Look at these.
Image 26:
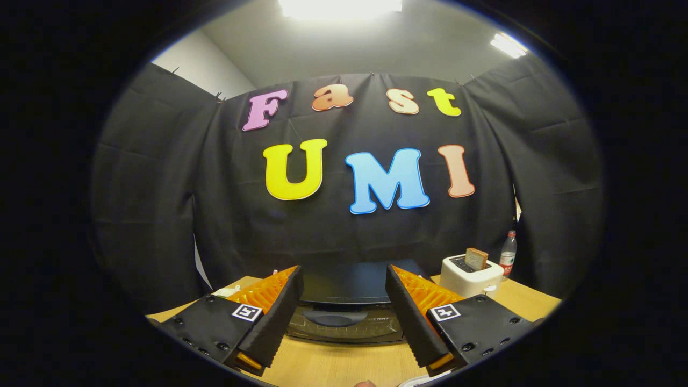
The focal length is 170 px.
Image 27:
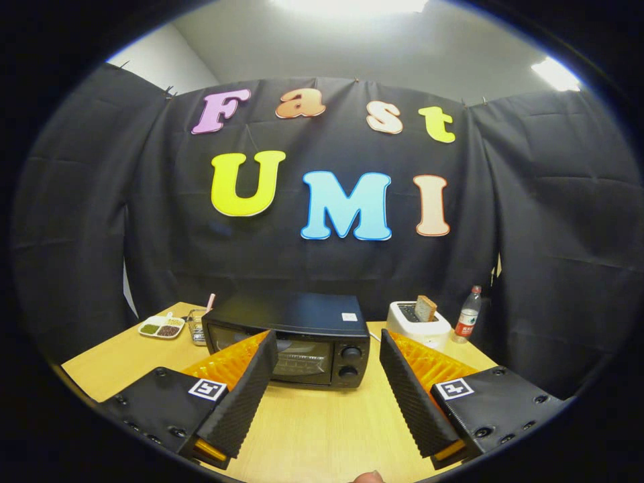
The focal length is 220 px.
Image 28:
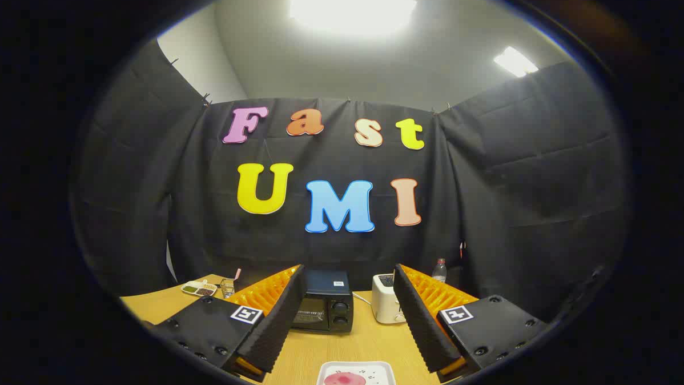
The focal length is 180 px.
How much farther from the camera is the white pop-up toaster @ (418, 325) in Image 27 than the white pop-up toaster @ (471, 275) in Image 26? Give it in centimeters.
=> 12.3
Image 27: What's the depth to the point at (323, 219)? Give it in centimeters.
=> 83.6
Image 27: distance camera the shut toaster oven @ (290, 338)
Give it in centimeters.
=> 32.7
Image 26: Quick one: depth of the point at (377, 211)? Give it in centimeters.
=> 69.8
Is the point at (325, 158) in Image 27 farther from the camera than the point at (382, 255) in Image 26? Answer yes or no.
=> Yes
